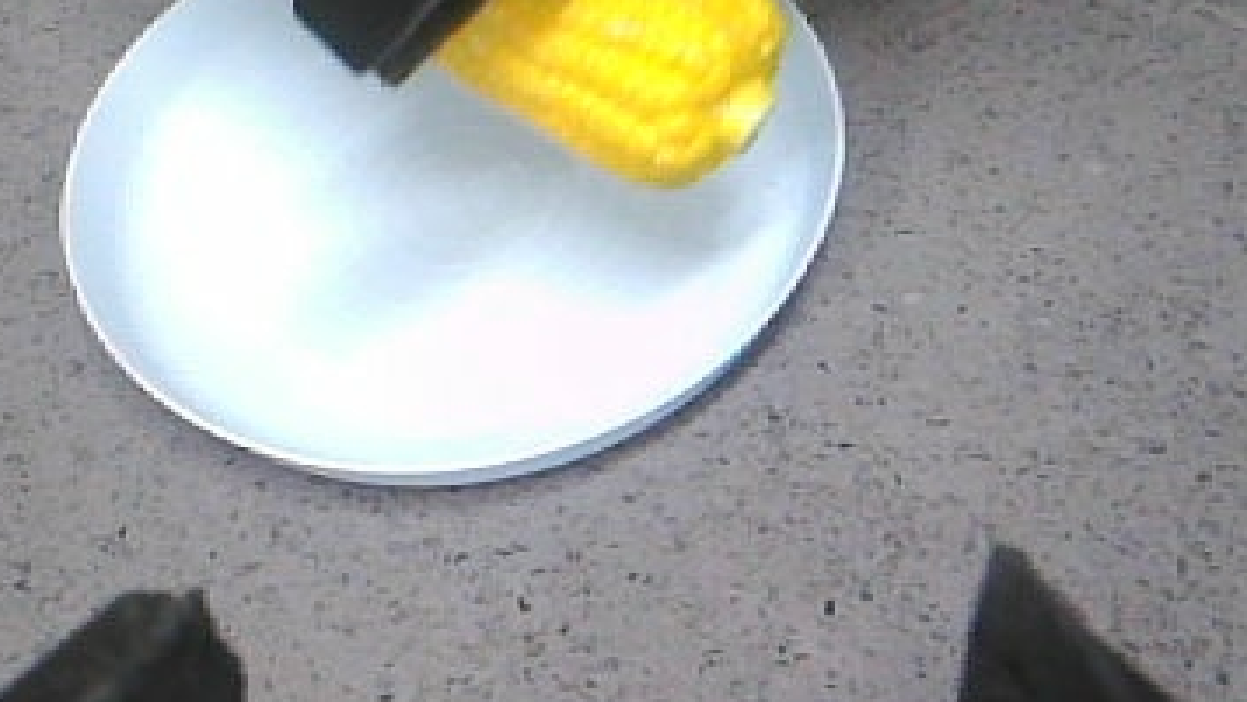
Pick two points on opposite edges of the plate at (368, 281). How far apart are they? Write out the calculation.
Actual size ≈ 17.5 cm
Edge pixels: (64, 197), (812, 257)
Size in the image = sqrt((812 - 64)^2 + (257 - 197)^2) = 750 px
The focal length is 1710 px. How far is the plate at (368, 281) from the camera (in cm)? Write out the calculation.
Depth = focal length * actual size / size in the image = 1710 * 17.5 / 750 = 39.9 cm
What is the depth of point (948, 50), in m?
0.43
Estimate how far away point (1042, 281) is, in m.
0.39
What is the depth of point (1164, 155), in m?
0.40
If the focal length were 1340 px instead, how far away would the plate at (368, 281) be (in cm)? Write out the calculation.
Depth = focal length * actual size / size in the image = 1340 * 17.5 / 750 = 31.3 cm
